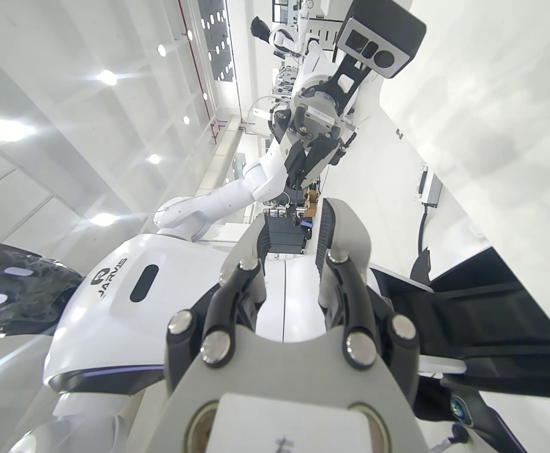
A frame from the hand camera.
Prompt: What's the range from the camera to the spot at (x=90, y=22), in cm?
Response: Its depth is about 344.1 cm.

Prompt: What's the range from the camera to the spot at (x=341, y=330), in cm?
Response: Its depth is about 6.4 cm.

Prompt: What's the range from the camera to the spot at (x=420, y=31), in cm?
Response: Its depth is about 16.0 cm.

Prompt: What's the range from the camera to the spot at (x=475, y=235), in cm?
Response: Its depth is about 58.1 cm.

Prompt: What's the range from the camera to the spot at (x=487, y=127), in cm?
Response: Its depth is about 25.8 cm.

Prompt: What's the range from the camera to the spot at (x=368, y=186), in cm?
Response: Its depth is about 216.9 cm.

